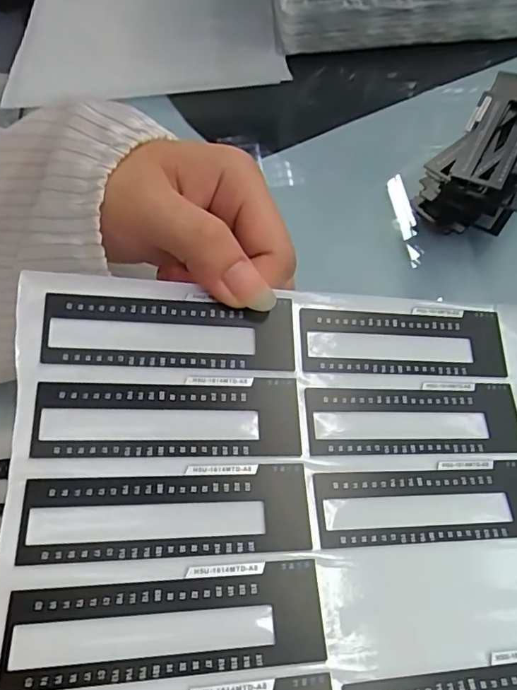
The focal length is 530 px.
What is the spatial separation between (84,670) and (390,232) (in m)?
0.55

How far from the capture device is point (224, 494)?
169 mm

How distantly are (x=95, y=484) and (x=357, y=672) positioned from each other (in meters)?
0.10

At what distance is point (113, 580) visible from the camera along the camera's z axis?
0.15 m

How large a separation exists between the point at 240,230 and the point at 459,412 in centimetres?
11.0

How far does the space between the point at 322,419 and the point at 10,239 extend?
0.14 metres

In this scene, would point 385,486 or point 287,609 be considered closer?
point 287,609

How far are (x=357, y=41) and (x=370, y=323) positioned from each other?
305 mm

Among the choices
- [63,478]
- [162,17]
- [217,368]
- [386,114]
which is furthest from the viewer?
[162,17]

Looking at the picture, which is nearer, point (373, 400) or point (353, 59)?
point (373, 400)

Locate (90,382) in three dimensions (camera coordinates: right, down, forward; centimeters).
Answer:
(-5.6, 1.3, 18.0)

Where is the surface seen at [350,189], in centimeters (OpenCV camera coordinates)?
(8.6, -14.2, 49.9)

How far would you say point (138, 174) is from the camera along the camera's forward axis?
0.20m

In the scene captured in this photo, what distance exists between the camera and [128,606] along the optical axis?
0.480 ft

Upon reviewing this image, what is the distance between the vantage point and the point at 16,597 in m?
0.14

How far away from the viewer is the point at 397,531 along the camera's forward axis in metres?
0.17

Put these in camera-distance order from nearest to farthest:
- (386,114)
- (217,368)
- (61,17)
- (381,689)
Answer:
(381,689) < (217,368) < (386,114) < (61,17)

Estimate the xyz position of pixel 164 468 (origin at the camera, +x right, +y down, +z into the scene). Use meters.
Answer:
(-0.030, 0.040, 0.171)

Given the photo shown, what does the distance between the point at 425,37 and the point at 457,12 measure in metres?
0.03

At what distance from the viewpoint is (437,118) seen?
0.44 metres

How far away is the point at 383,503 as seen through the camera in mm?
175

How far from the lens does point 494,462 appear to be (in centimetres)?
19.0

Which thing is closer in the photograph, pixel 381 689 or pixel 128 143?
pixel 381 689
